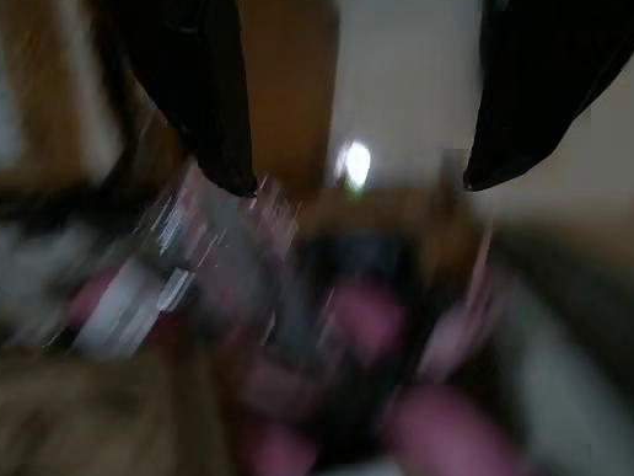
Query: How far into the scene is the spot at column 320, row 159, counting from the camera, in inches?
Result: 32.5in
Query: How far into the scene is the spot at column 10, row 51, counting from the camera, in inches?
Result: 15.3in
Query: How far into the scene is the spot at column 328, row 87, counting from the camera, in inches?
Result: 33.2in
